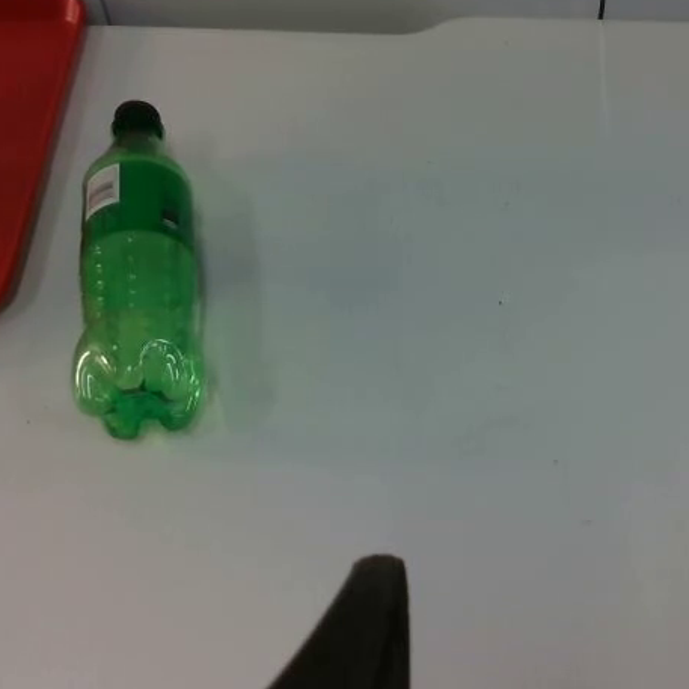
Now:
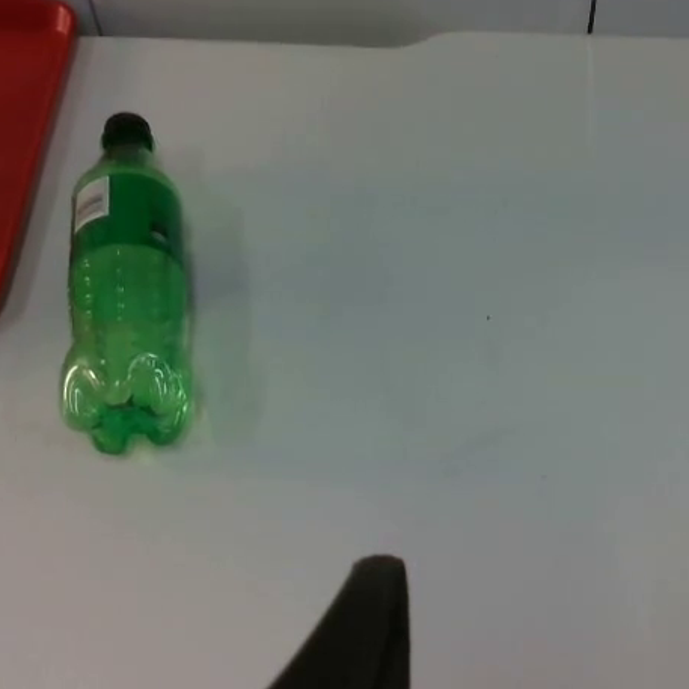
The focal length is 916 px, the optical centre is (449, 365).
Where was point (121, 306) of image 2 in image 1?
[132, 292]
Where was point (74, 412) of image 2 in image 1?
[87, 397]
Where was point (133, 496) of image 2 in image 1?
[145, 482]
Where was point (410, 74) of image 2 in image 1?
[420, 61]
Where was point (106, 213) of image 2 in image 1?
[117, 200]
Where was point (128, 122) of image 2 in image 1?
[138, 110]
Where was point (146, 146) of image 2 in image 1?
[157, 134]
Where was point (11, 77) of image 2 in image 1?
[21, 66]
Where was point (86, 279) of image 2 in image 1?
[98, 266]
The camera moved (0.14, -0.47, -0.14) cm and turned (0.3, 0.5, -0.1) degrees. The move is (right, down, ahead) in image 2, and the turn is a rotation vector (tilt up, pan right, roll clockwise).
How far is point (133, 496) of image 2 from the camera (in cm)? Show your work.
Same point in image 1: (145, 482)
Lens distortion: small
With the camera's turn undone = (145, 482) rotated by (-0.3, -0.5, 0.1) degrees = (136, 487)
Shift in y = 487 - 496 = -9 px, too small to triangulate
Depth by eye ≈ 45.4 cm
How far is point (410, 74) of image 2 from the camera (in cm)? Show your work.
Same point in image 1: (420, 61)
Lens distortion: small
With the camera's turn undone = (420, 61) rotated by (-0.3, -0.5, 0.1) degrees = (413, 66)
Shift in y = 66 - 74 = -8 px, too small to triangulate
Depth by eye ≈ 69.3 cm
